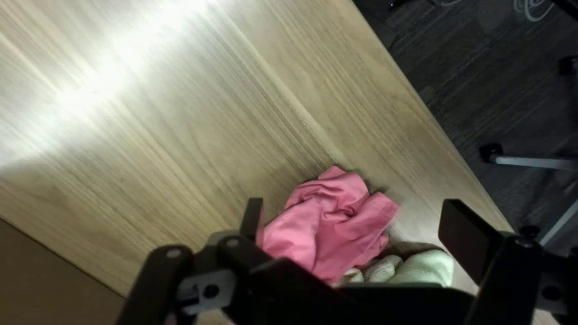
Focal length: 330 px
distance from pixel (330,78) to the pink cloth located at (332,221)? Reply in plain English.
The Euclidean distance from pixel (330,78) to the pink cloth located at (332,221) measures 6.4 inches.
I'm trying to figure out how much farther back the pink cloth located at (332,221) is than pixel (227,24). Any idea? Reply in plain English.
Relative to pixel (227,24), the pink cloth located at (332,221) is further back by 2.1 inches.
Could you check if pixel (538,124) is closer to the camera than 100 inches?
Yes.
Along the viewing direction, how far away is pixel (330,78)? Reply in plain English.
Pixel (330,78) is at a depth of 14.0 inches.
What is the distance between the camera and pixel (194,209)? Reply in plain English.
From the viewpoint of this photo, pixel (194,209) is 14.9 inches away.
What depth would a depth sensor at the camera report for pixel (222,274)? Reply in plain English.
Looking through the camera, pixel (222,274) is about 4.4 inches away.
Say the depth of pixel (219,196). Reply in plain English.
The camera is separated from pixel (219,196) by 14.8 inches.
